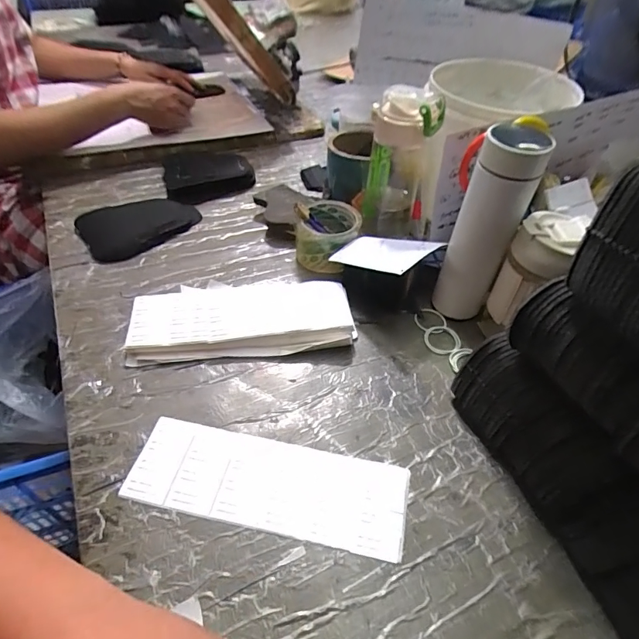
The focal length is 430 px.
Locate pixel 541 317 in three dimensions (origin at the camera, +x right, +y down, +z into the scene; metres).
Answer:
(0.176, -0.001, 0.339)

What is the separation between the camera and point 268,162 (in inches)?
33.21

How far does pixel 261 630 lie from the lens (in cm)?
32.1

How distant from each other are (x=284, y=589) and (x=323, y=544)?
4.6cm

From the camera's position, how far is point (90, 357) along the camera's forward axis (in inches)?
19.17

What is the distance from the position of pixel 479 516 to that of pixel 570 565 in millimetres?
80

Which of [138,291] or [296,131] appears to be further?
[296,131]

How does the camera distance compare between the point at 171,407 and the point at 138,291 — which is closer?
the point at 171,407

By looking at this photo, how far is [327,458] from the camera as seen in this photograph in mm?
421

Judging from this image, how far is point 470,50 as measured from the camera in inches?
27.35

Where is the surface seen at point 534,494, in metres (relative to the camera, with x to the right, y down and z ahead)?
(0.196, 0.160, 0.388)

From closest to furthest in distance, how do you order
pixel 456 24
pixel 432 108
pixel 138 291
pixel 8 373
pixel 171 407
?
pixel 171 407 → pixel 432 108 → pixel 138 291 → pixel 456 24 → pixel 8 373

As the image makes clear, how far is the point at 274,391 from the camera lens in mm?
472

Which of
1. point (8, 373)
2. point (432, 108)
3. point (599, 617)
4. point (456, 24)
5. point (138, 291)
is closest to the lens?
point (599, 617)

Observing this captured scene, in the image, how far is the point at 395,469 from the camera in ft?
1.365

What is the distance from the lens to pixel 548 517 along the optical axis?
1.229 feet

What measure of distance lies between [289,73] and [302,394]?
0.719 meters

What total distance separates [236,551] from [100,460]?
15.7cm

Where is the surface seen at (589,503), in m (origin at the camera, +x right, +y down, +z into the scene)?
(0.215, 0.146, 0.337)

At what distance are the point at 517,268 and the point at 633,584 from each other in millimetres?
296

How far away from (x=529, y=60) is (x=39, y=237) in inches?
34.00

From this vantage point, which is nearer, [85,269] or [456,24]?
[85,269]

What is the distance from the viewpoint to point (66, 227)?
641 millimetres
